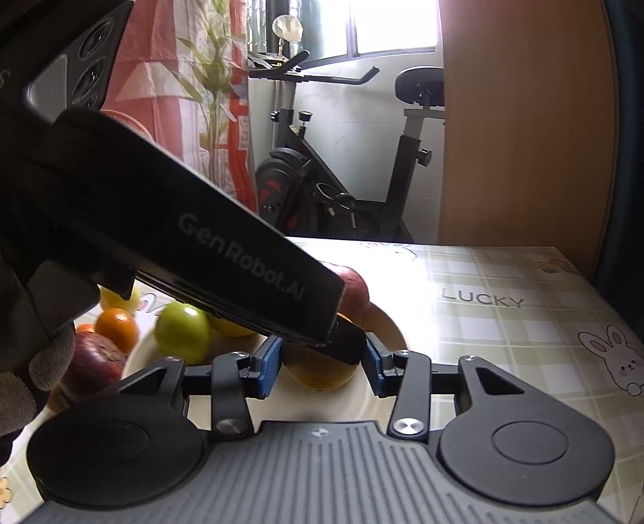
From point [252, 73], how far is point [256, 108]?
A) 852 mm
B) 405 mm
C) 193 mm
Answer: B
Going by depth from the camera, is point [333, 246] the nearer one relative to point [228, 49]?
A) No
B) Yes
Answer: B
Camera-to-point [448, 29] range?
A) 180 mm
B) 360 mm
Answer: B
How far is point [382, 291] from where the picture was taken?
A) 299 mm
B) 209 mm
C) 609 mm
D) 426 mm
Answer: A
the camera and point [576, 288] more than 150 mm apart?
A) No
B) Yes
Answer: B
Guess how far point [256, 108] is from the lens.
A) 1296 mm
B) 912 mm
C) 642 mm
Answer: A
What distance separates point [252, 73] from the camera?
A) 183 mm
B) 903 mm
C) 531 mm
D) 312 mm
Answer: B
